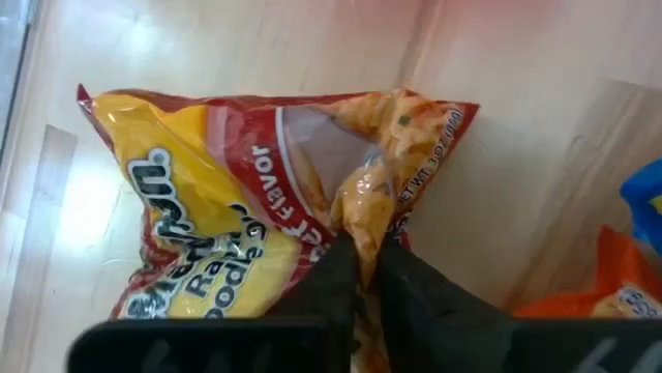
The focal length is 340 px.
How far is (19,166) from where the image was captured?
0.166 metres

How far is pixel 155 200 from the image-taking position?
105 millimetres

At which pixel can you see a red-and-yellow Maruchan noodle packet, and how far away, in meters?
(229, 187), 0.101 meters

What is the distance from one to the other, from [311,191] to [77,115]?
5.13 inches

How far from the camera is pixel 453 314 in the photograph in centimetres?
5.8

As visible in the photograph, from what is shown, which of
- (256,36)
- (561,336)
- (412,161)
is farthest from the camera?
(256,36)

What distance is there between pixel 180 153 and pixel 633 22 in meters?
0.134

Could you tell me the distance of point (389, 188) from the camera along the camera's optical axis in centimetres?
9.2

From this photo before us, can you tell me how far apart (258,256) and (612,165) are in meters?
0.108

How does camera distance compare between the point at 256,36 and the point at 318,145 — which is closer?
the point at 318,145

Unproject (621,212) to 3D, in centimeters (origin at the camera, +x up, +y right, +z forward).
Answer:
(-0.7, 8.2, 9.5)

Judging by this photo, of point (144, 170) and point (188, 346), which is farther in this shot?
point (144, 170)

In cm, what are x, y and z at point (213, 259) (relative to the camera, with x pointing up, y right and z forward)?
(-2.2, -3.9, 10.8)

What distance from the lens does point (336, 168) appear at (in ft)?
0.317

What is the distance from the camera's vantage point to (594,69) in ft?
0.312

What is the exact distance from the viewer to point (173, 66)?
136 millimetres

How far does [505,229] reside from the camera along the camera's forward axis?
0.104m

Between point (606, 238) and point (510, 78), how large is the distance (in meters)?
0.052
